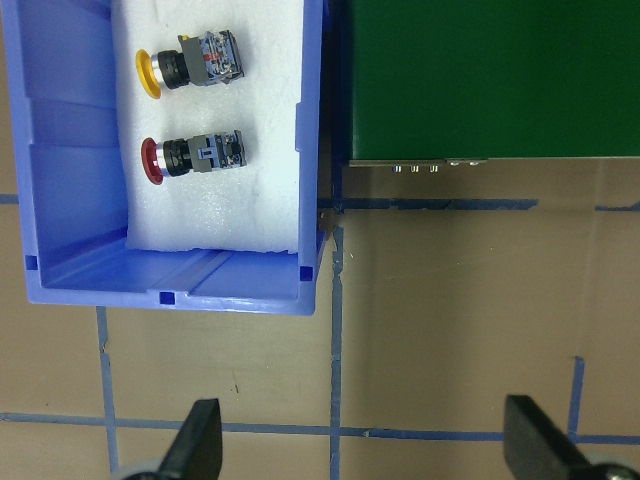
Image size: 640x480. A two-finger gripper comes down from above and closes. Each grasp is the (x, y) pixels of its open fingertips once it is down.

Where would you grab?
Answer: [[160, 123], [230, 183]]

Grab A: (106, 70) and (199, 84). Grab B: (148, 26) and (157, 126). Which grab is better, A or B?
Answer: B

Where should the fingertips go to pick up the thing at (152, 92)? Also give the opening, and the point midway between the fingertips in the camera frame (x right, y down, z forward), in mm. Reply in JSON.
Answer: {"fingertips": [[160, 39], [230, 105]], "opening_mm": 78, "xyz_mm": [-106, -141, 385]}

